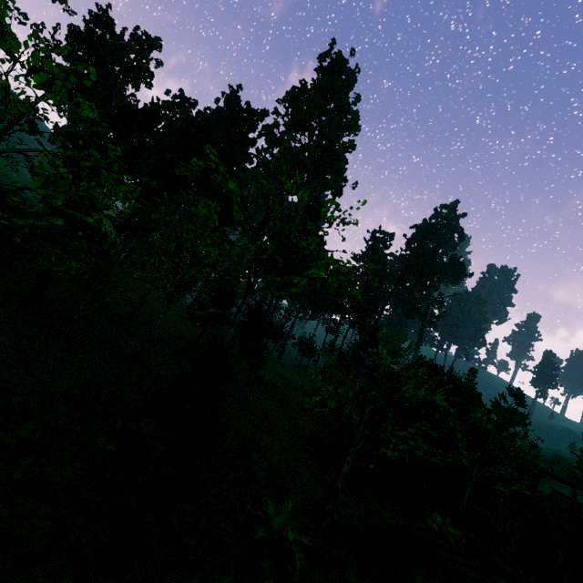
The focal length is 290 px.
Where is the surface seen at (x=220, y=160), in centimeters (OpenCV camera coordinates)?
(-1175, -2176, 4853)

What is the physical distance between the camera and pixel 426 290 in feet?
222

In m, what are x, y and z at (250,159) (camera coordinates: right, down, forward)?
(-7.41, -24.05, 53.25)

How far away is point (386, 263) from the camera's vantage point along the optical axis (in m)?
67.9

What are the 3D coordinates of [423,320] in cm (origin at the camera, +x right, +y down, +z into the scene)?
(3322, 724, 7356)

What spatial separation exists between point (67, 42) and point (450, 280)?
253ft

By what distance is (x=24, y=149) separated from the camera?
6.68 meters

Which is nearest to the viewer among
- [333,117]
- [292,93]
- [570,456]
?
[292,93]

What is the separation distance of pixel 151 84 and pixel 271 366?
44.7m

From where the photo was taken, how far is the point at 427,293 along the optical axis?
70.9 meters

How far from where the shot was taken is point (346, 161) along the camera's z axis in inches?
1957

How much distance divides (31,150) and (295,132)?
161 ft

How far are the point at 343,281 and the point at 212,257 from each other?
24.8ft

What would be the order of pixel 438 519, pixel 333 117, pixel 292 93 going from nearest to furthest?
pixel 438 519 < pixel 292 93 < pixel 333 117

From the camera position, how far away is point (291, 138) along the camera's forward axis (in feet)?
161

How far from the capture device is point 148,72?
41.7 meters

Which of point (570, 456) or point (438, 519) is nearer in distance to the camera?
point (438, 519)

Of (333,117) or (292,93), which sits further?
(333,117)

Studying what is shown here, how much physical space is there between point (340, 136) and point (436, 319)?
43538 millimetres

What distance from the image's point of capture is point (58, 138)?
7.87m

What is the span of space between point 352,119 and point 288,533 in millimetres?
59059

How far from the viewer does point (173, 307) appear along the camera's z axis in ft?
133
